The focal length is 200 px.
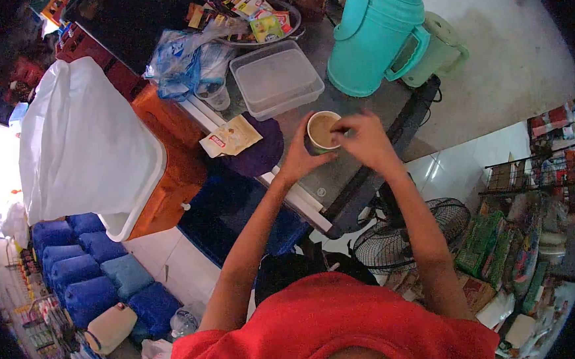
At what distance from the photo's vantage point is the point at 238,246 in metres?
0.35

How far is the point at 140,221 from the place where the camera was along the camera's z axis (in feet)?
1.59

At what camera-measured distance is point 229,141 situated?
0.44 meters

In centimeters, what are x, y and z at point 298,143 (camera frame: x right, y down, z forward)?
(2.2, -7.3, 40.0)

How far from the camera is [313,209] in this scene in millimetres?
450

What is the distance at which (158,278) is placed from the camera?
128.4 centimetres

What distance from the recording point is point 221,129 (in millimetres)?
446

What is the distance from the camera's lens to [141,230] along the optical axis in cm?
51.1

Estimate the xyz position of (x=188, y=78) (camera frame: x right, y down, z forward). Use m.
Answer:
(-0.263, -0.271, 0.444)

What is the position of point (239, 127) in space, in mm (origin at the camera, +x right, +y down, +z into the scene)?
(-112, -124, 458)

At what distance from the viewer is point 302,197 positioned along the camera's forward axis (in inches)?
18.03

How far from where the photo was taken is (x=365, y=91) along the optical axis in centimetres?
48.1
